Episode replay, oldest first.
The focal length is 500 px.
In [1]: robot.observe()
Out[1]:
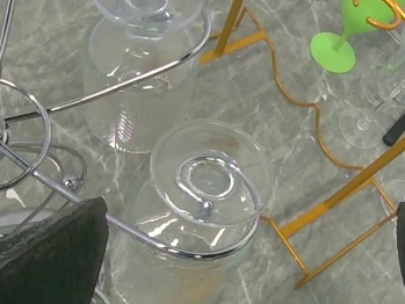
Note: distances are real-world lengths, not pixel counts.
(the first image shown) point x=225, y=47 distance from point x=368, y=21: 0.182 metres
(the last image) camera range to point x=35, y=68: 0.620 metres
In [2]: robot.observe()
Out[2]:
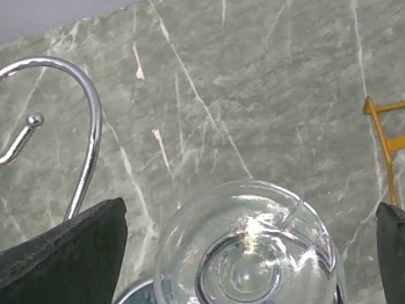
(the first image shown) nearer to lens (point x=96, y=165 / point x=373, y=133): point x=96, y=165
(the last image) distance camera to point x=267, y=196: 0.159 metres
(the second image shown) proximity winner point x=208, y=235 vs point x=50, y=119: point x=208, y=235
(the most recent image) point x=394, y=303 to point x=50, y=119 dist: 0.498 metres
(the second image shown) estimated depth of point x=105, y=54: 0.581 metres
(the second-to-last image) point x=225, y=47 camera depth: 0.639 metres
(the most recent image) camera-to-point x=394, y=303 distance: 0.123 metres
